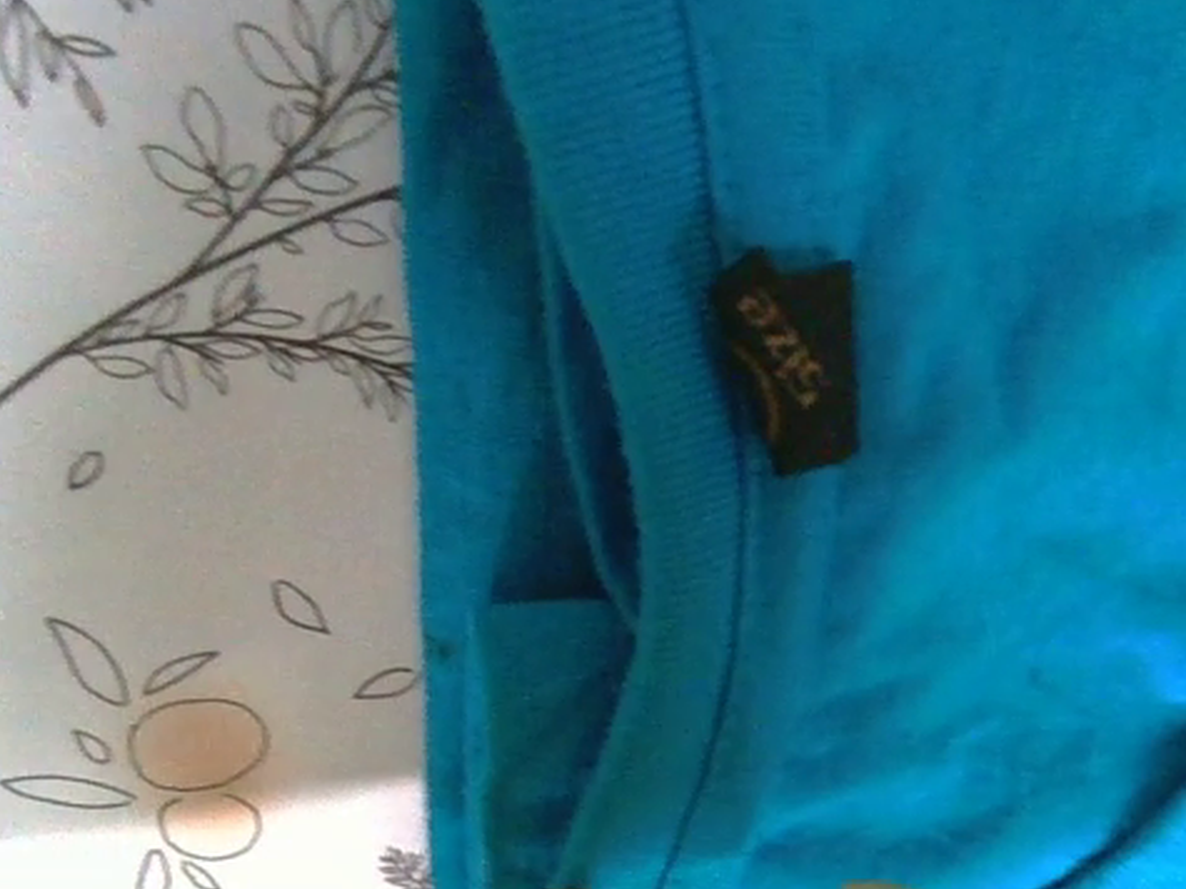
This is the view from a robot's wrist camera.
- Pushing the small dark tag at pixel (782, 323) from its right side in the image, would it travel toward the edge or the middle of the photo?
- the middle
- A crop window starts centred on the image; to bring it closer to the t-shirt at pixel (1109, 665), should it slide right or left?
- right
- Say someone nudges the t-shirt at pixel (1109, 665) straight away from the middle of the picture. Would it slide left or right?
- right
